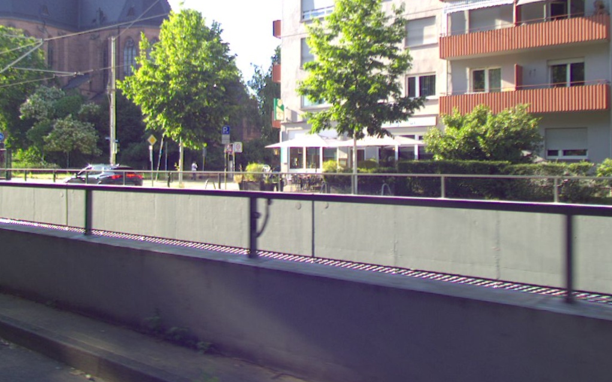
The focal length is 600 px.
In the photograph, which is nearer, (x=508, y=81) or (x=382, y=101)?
(x=382, y=101)

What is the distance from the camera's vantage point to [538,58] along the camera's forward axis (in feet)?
93.6

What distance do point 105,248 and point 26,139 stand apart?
5605 centimetres

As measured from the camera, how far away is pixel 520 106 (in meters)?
28.1

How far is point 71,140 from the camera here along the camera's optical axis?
189 ft

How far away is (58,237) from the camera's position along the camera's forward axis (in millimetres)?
19482

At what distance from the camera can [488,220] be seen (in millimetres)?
11095

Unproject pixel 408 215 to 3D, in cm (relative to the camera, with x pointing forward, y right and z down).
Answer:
(1201, 197, 46)

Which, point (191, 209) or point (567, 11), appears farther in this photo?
point (567, 11)

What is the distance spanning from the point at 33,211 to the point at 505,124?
1844 cm

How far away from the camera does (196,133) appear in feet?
93.1

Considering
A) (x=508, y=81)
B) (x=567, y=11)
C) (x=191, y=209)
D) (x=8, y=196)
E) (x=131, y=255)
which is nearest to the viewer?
(x=191, y=209)

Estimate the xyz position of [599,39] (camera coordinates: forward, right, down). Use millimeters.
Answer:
(26840, 12636, -6454)

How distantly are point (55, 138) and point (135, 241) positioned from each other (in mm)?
45904

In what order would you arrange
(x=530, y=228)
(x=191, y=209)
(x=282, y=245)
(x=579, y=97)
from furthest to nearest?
(x=579, y=97)
(x=191, y=209)
(x=282, y=245)
(x=530, y=228)

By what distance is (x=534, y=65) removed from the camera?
28.7 m

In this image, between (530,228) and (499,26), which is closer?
(530,228)

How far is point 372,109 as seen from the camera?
70.9ft

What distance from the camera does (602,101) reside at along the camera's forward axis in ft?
86.0

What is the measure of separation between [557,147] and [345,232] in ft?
62.4

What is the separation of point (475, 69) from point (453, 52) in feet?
5.31

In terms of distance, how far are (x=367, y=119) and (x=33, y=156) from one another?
5095 centimetres

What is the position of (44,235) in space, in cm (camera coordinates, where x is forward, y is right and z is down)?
(2004, -907, 150)
